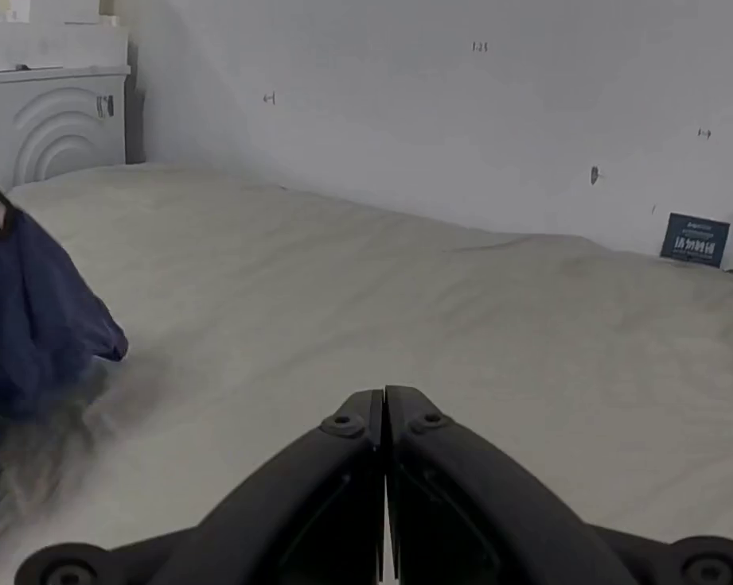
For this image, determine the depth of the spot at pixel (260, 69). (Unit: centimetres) 127.2 cm
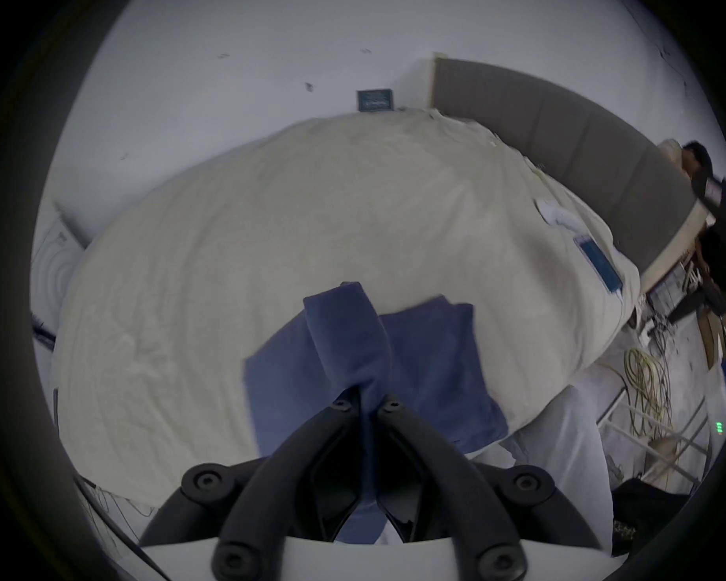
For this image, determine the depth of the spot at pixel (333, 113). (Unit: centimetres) 84.2 cm
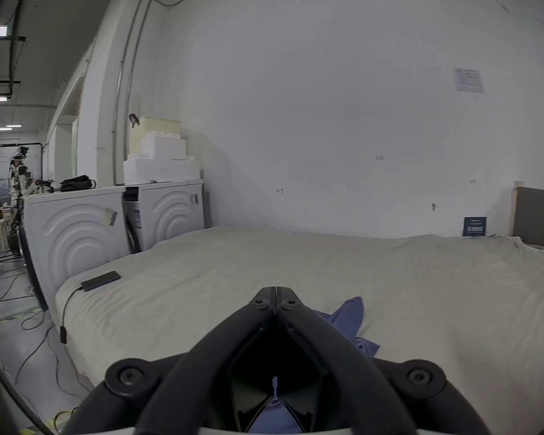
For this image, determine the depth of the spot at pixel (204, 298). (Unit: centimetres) 59.3 cm
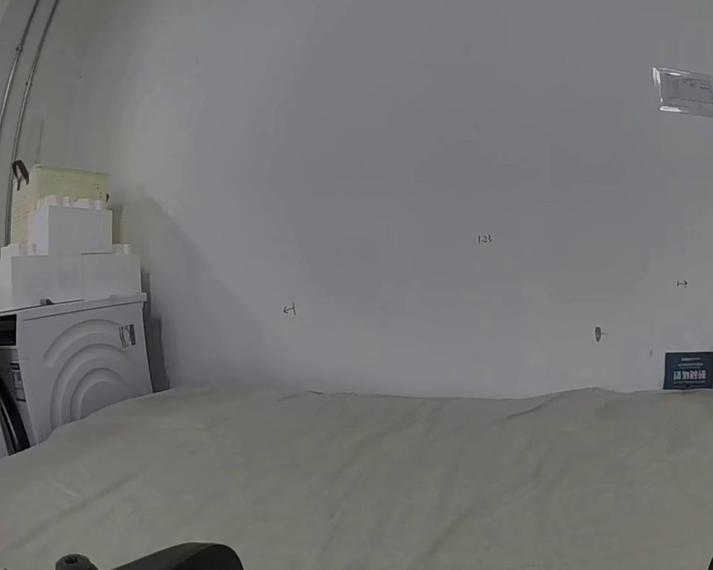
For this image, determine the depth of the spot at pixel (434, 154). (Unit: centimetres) 121.8 cm
